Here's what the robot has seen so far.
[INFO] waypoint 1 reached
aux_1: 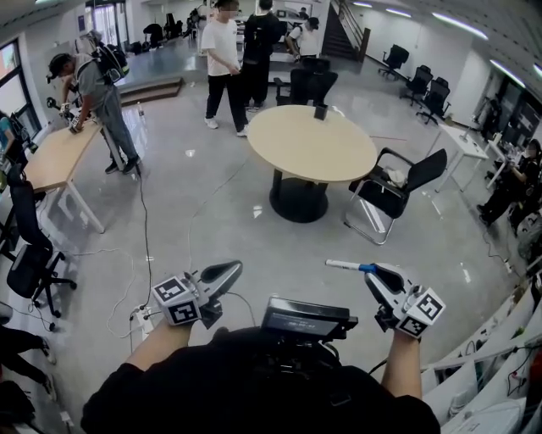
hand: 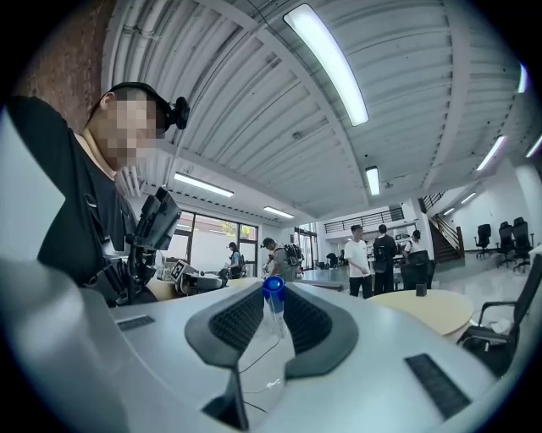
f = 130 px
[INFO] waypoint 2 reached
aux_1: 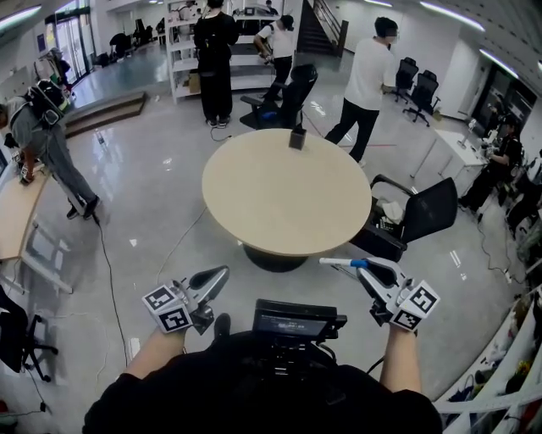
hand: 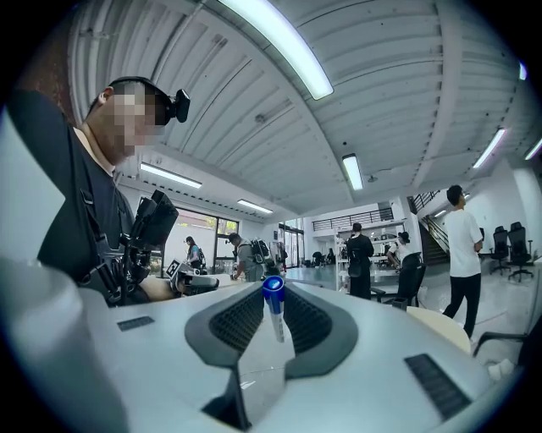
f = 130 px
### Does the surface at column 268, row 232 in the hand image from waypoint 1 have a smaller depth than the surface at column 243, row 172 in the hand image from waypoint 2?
No.

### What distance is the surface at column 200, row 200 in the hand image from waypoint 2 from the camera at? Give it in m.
About 3.81 meters.

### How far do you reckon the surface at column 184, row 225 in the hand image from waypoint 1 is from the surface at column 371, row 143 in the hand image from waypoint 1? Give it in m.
About 4.87 meters.

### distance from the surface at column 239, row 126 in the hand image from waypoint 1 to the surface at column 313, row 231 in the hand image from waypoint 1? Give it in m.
About 5.71 meters.

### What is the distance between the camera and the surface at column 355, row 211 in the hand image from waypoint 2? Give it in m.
About 6.68 meters.

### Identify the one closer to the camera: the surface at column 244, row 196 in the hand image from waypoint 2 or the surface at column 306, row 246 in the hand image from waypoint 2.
The surface at column 244, row 196 in the hand image from waypoint 2.

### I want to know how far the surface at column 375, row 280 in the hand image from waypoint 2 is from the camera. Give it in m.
About 3.03 meters.

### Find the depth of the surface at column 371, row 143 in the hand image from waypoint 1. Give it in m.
About 1.59 meters.

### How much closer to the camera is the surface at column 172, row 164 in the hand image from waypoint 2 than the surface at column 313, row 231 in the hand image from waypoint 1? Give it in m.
4.20 meters.

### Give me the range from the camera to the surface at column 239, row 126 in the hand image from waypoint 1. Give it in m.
About 1.49 meters.

